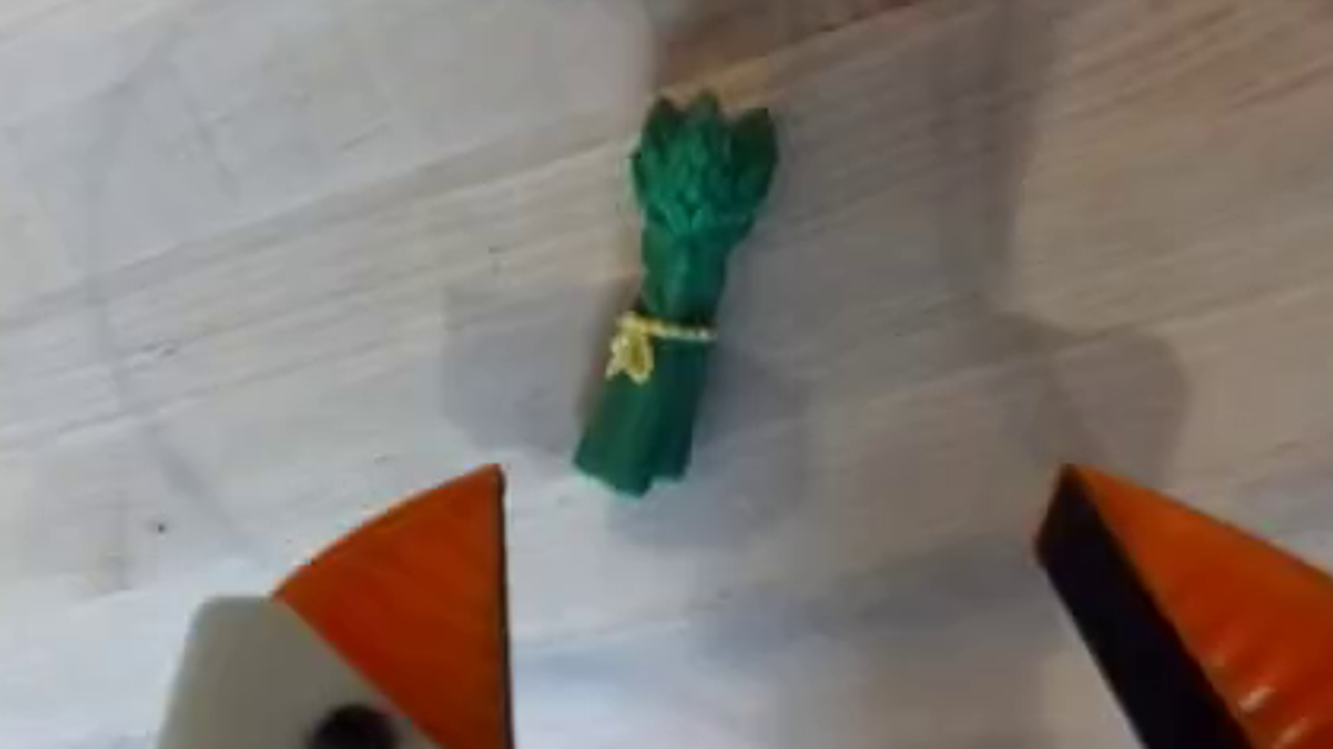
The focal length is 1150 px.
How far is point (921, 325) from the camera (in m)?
0.298
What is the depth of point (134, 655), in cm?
37.0
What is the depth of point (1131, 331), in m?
0.290
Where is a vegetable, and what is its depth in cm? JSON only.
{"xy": [674, 293], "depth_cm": 28.3}
